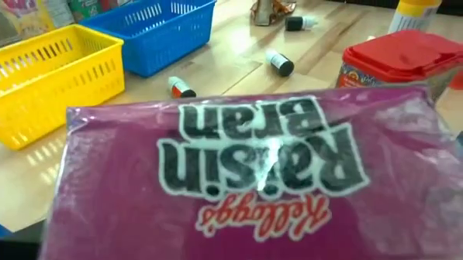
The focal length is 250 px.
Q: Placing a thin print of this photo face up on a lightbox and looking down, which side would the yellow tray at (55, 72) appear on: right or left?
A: Left.
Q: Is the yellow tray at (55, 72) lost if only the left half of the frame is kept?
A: No.
